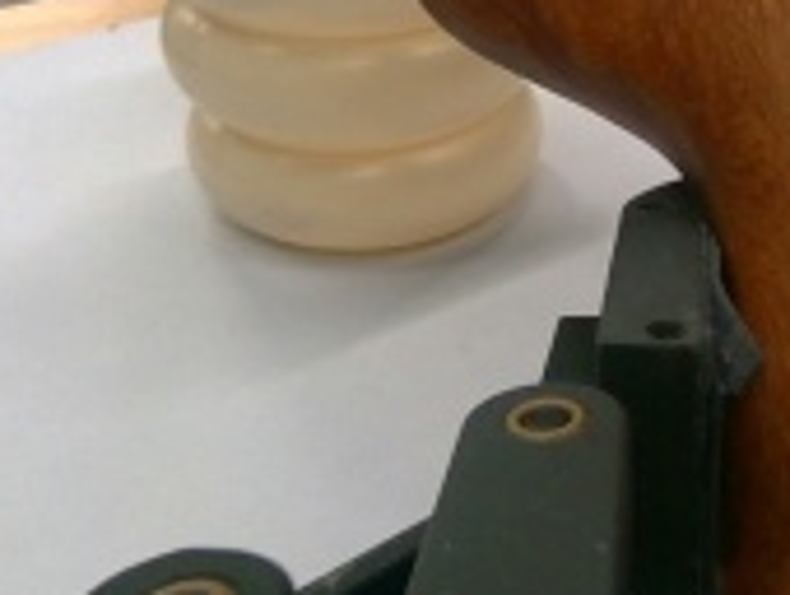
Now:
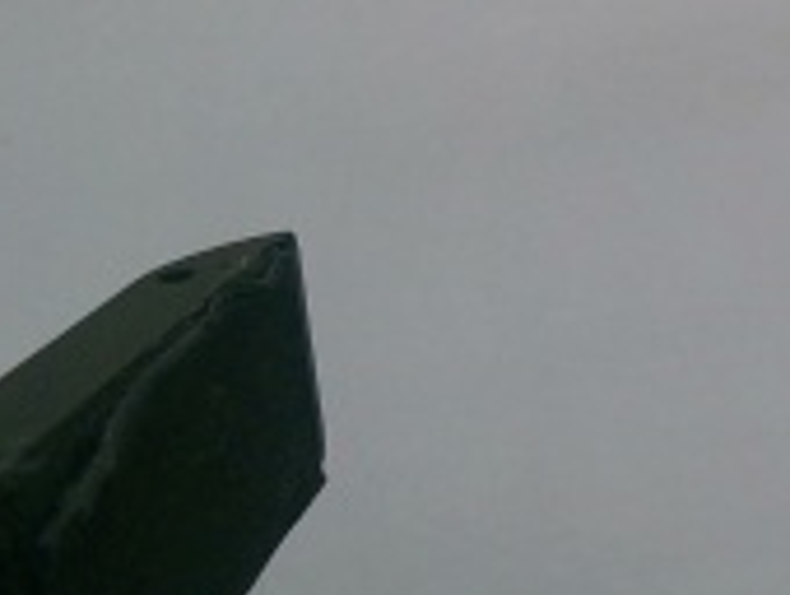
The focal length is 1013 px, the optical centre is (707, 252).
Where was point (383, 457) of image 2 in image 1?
out of view
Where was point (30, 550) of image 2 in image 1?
on the gripper
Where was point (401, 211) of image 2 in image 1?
out of view
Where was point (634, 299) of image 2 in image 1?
out of view
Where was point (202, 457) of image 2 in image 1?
on the gripper
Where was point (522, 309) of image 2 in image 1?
out of view
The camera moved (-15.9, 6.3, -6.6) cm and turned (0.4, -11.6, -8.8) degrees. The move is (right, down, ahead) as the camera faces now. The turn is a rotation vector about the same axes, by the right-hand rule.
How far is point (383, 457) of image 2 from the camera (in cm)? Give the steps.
Same point in image 1: out of view, so can't triangulate
Depth: about 19.8 cm
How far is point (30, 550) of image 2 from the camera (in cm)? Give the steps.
Same point in image 1: it moves with the camera, so can't triangulate
Depth: about 5.6 cm
